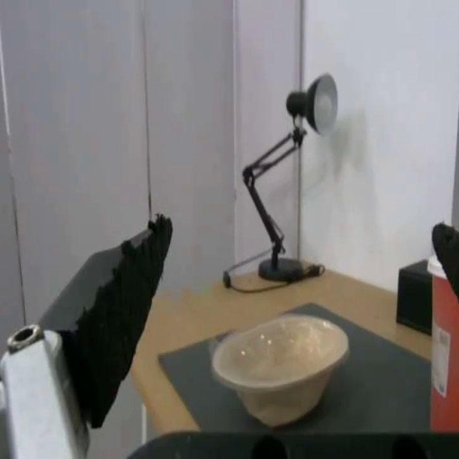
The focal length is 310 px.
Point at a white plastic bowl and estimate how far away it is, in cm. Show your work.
Location: (278, 364)
Endpoints: (254, 327), (320, 398)
Apparent size = √((320 - 254)² + (398 - 327)²) = 97 px
Actual size ≈ 13.7 cm
Distance from the camera = focal length × actual size / apparent size = 310 × 13.7 / 97 = 43.8 cm
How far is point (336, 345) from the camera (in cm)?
47.1
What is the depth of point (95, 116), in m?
1.021
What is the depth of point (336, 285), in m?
0.907
